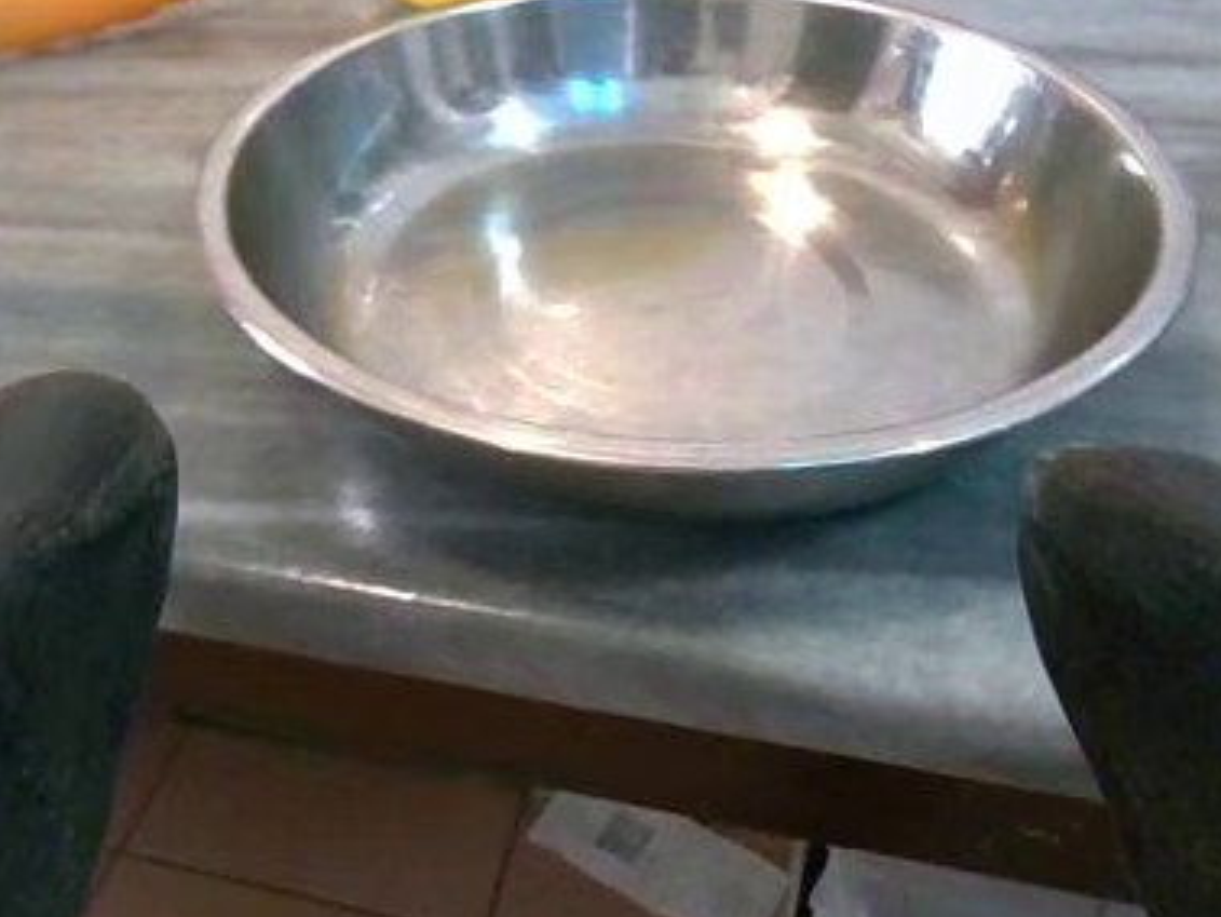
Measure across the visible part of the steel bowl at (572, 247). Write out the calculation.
True span: about 15.0 cm
Edges: (205, 247), (1193, 247)
Apparent span = 1193 - 205 = 988 px
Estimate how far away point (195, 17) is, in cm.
34.2
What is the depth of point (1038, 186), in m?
0.238
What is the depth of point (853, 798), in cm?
19.1
